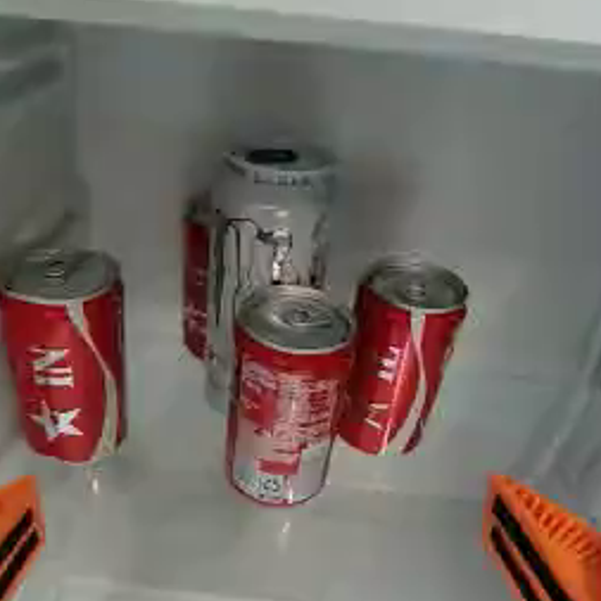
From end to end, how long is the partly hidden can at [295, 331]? 4.4 in
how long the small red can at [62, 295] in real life 4.3 in
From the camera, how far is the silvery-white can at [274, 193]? 10.5 in
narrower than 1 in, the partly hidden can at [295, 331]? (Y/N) N
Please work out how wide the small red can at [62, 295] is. 2.1 in
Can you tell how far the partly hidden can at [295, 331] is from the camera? 10.0 in
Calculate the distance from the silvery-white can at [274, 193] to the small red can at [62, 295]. 4.3 in
